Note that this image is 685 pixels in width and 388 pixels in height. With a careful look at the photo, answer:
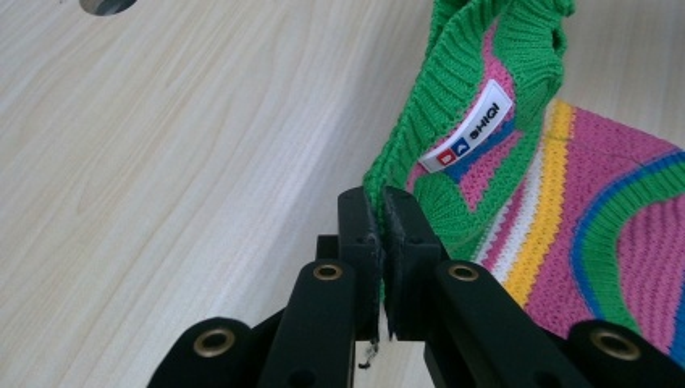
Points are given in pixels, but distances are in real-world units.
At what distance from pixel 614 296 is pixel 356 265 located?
177mm

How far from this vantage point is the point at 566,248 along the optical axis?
19.1 cm

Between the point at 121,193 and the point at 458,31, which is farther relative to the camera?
the point at 121,193

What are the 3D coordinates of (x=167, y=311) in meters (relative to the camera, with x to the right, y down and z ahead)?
(-0.096, 0.064, 0.190)

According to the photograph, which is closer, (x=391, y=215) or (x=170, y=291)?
(x=391, y=215)

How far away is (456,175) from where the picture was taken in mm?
134

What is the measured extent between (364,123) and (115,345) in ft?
0.621

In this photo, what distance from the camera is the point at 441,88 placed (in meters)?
0.103

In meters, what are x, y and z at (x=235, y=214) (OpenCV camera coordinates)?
(-0.064, 0.012, 0.208)

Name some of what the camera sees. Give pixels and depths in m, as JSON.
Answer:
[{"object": "white label", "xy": [470, 128], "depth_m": 0.107}]

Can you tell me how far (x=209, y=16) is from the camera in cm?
26.5

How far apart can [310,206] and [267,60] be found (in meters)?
0.115

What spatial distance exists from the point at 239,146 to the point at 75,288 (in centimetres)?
12.2

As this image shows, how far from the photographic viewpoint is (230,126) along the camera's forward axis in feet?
0.753

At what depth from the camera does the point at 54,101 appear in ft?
0.790

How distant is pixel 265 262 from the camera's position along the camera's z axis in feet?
0.650

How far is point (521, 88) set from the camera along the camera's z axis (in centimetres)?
11.0
